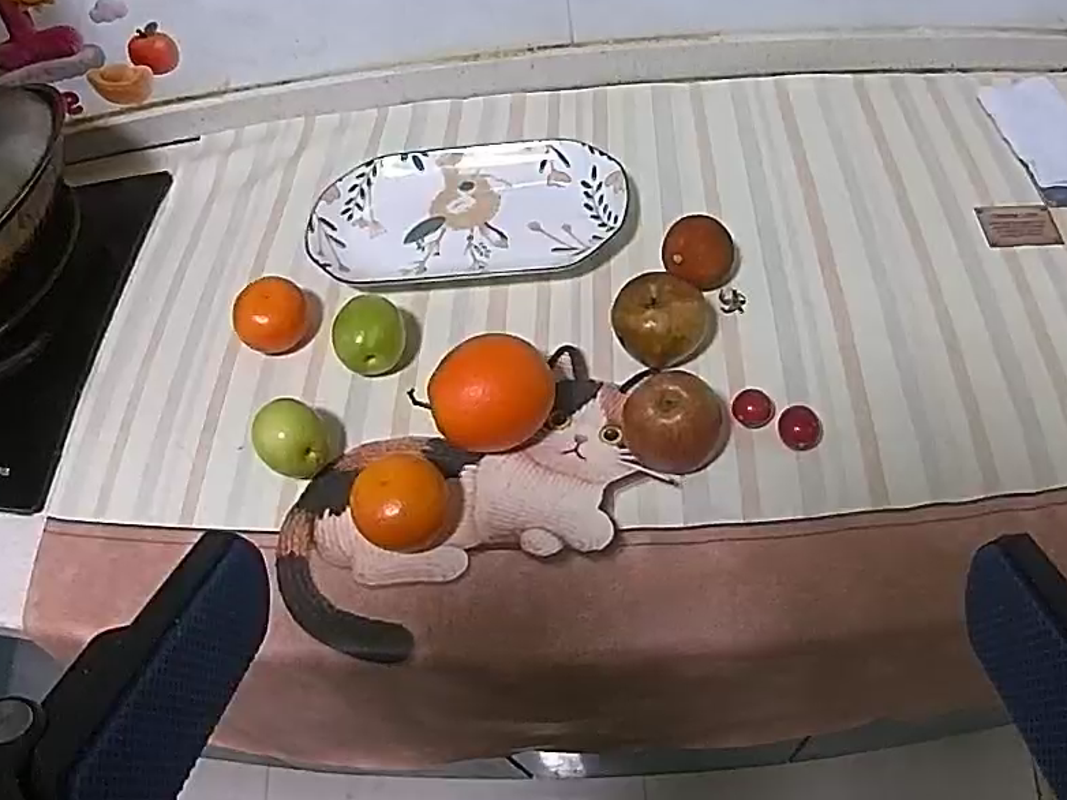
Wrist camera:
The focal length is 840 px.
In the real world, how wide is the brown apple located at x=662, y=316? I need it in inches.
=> 2.7 inches
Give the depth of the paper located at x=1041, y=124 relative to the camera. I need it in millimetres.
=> 725 millimetres
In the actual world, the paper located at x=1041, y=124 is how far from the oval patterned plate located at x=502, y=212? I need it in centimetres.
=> 51.5 centimetres
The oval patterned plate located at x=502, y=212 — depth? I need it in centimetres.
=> 70.8 centimetres
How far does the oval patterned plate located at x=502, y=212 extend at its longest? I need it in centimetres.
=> 27.9 centimetres
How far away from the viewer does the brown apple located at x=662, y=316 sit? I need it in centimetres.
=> 56.8 centimetres
